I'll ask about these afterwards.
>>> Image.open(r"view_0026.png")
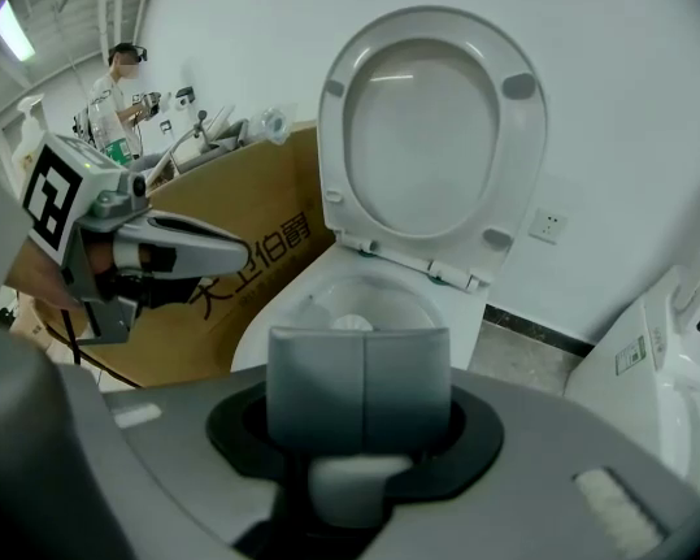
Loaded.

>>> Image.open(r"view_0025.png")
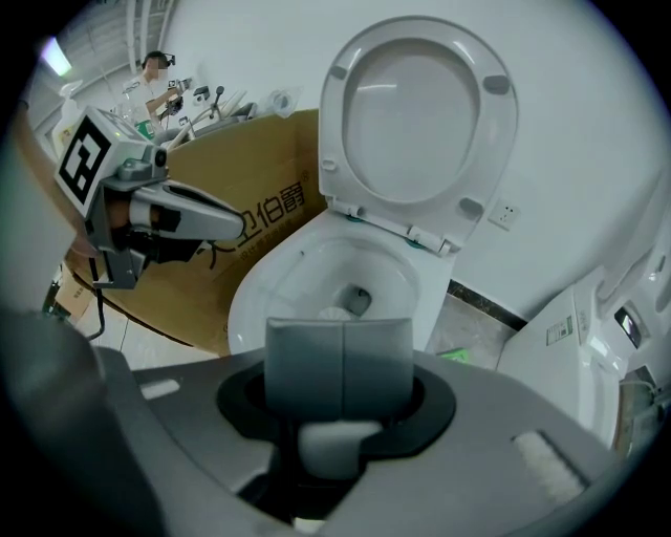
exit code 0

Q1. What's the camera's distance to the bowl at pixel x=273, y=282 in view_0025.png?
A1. 0.344 m.

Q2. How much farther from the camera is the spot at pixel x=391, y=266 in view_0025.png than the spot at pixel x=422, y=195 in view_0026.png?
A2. 0.106 m.

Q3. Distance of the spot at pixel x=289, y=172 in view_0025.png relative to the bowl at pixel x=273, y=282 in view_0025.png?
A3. 0.303 m.

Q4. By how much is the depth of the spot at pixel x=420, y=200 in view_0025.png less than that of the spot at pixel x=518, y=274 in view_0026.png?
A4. 0.228 m.

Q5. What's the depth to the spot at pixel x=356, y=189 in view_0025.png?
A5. 0.333 m.

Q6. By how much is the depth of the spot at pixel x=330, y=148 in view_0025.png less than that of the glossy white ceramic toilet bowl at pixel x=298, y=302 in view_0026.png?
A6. 0.105 m.

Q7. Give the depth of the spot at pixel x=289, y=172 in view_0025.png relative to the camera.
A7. 0.394 m.

